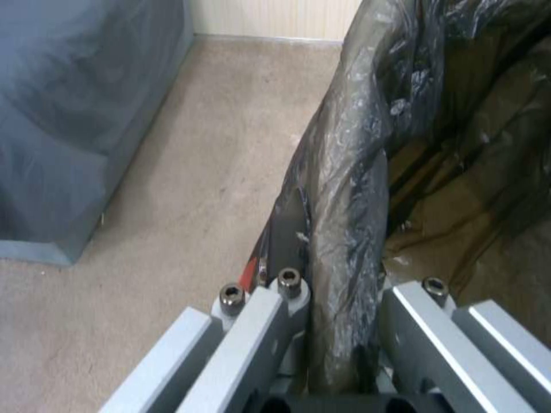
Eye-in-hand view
> How far does the point at (198, 172) lie from the point of view of this shot? A rough figure will do. Tell me briefly.
Close to 70 centimeters.
> The point at (39, 317): more than 20 centimeters from the lens or not? (Y/N)
Y
> What is the depth value of the point at (204, 175)? A rough figure will do. Tell me briefly.
69 centimeters from the camera.
> i need the depth for the point at (123, 319)
A rough figure will do. Tell me briefly.
Estimated at 52 centimeters.
> From the camera, how far is the point at (119, 369)? A rough figure will do. Tell me briefly.
About 47 centimeters.
> Report the depth value at the point at (86, 298). A rough figure will do. Tell me briefly.
Roughly 54 centimeters.
> Estimate how far from the lens the point at (179, 203) is. A rough figure will do. Tell me briefly.
Somewhere near 65 centimeters.
